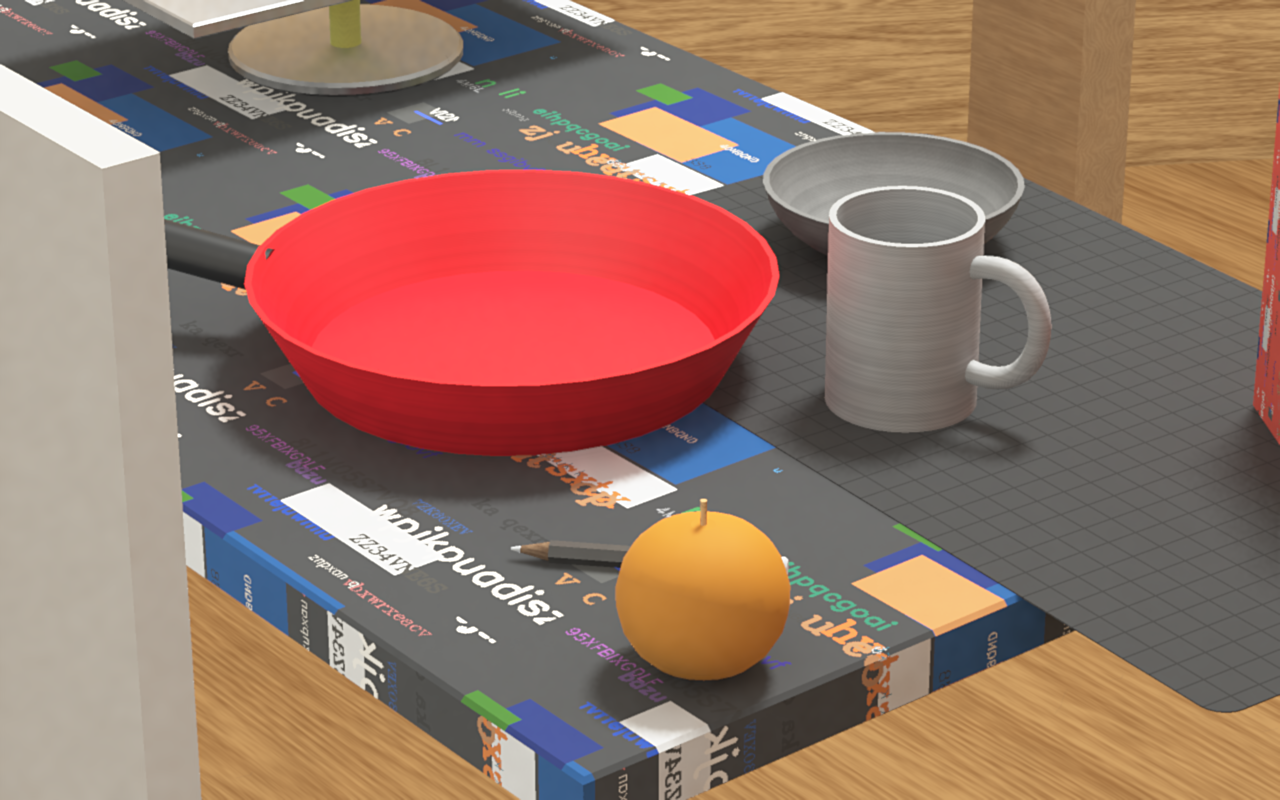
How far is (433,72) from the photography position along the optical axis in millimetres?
1938

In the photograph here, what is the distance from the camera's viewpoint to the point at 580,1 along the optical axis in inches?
156.39

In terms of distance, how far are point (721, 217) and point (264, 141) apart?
12.42 inches

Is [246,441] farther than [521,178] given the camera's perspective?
No

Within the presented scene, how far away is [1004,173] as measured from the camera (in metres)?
1.738

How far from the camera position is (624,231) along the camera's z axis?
5.542 feet

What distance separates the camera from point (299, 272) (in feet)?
5.376

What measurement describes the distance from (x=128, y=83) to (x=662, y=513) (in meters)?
0.581

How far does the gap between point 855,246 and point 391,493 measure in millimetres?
225

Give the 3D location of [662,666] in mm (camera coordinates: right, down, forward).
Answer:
(9, 101, 1345)

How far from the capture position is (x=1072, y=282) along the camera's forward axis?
1.696 metres

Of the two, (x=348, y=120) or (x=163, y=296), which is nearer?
(x=163, y=296)

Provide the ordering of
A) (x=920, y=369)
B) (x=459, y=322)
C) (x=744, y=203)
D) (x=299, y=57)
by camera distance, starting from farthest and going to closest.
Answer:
1. (x=299, y=57)
2. (x=744, y=203)
3. (x=459, y=322)
4. (x=920, y=369)

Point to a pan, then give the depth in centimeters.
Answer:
[502,305], 166.3 centimeters

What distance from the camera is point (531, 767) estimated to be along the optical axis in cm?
132.3

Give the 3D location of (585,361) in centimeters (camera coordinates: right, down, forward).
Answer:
(-2.5, -1.7, 160.7)

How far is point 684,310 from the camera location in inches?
65.25

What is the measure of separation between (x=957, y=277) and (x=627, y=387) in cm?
15.1
